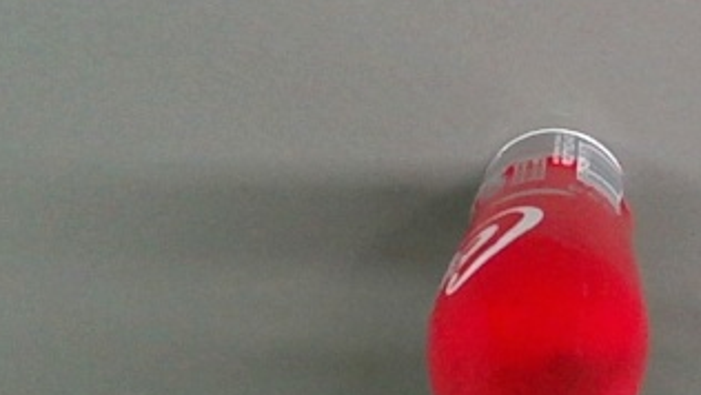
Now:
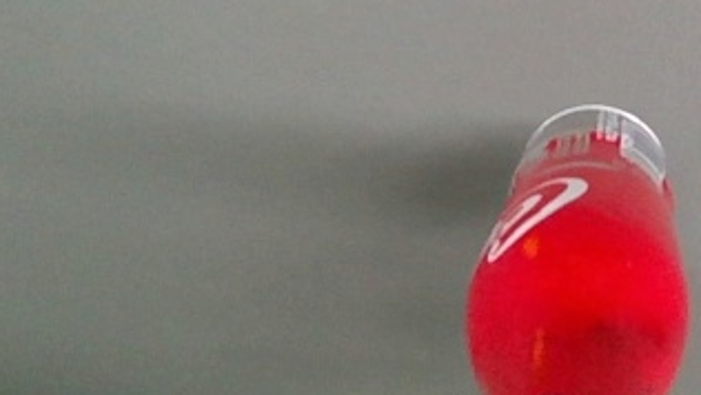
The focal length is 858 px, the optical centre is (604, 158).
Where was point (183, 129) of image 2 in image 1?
out of view
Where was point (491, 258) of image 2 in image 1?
moved
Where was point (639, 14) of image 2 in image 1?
out of view
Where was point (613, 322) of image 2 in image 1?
moved
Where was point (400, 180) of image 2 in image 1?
[255, 173]
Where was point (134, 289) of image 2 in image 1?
out of view
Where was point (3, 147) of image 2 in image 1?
out of view
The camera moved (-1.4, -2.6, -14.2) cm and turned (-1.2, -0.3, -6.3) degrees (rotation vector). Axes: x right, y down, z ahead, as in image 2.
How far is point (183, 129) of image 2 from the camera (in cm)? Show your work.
Same point in image 1: out of view, so can't triangulate
Estimated depth ~ 42.6 cm
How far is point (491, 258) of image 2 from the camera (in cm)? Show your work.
Same point in image 1: it moved, so can't triangulate
Estimated depth ~ 17.5 cm
